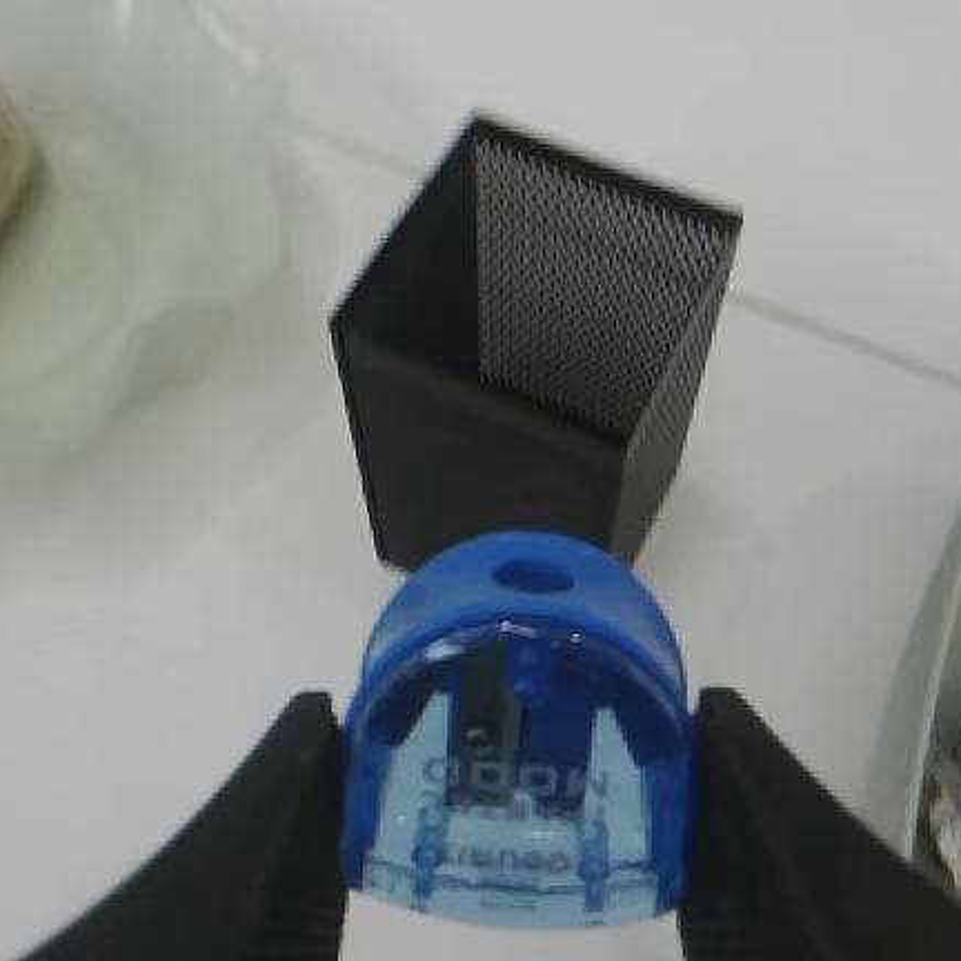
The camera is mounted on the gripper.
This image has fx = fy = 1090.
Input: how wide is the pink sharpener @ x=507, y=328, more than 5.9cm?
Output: I don't see the pink sharpener anywhere in the frame.
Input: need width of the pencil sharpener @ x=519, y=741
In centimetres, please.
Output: 3.4cm.
